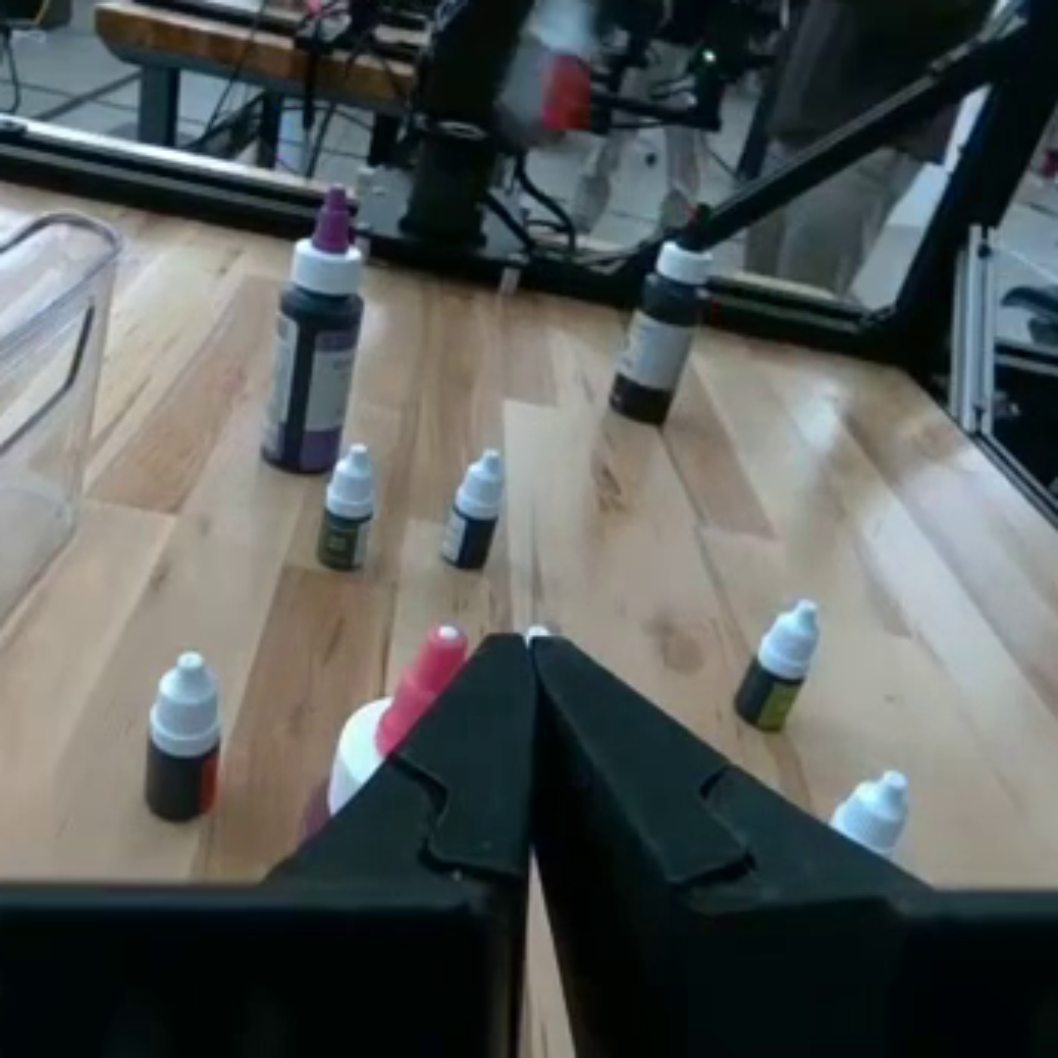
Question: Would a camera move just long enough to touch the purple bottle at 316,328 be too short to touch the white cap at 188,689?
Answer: no

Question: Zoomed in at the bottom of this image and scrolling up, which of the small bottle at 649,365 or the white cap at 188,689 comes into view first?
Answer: the white cap

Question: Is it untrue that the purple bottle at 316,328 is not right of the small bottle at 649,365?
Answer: no

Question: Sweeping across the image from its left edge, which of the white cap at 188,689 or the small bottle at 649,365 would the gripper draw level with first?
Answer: the white cap

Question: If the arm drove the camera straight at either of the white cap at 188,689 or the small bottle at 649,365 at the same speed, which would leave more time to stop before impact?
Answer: the small bottle

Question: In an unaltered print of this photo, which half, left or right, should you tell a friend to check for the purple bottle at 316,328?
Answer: left

